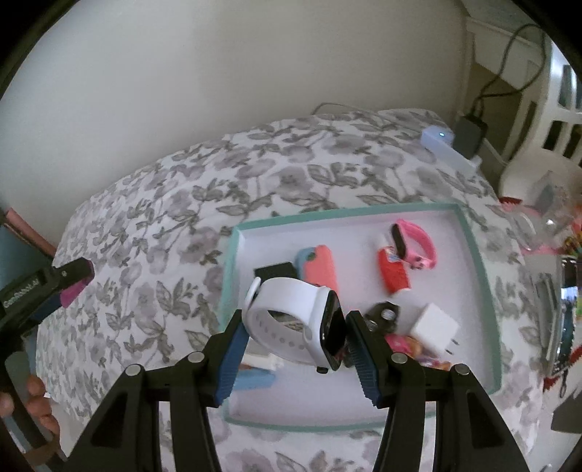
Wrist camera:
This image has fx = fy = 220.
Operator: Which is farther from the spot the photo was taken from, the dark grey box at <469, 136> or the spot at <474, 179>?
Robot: the spot at <474, 179>
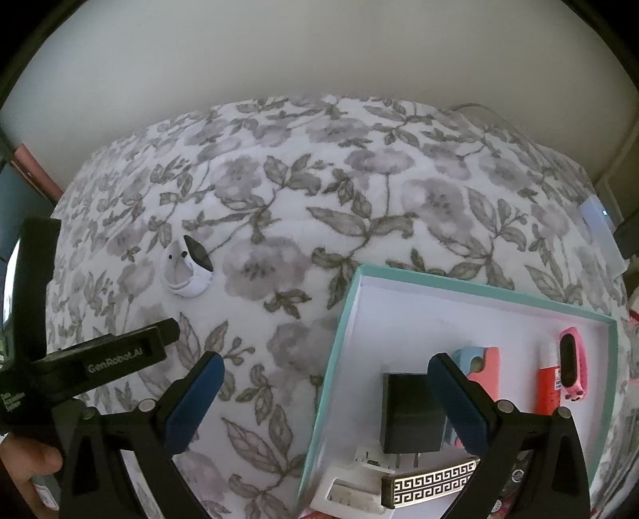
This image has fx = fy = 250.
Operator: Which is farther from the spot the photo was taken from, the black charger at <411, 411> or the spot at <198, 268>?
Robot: the spot at <198, 268>
